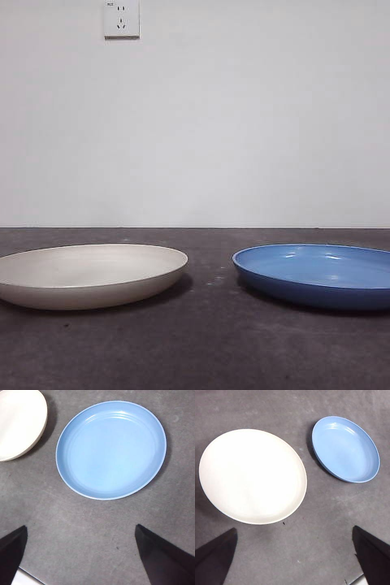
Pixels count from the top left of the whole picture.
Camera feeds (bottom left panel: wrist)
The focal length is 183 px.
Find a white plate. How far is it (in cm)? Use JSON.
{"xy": [9, 424], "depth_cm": 44.4}
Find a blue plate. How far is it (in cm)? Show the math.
Pixel: (111, 449)
Edge pixels: (56, 450), (166, 450)
Span in pixels = 166 - 56 = 110 px
Actual span ~ 19.9 cm
Depth = focal length * actual span / span in pixels = 183 * 19.9 / 110 = 33.1 cm
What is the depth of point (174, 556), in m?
0.082
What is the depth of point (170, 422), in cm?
34.6
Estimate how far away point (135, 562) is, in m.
0.288
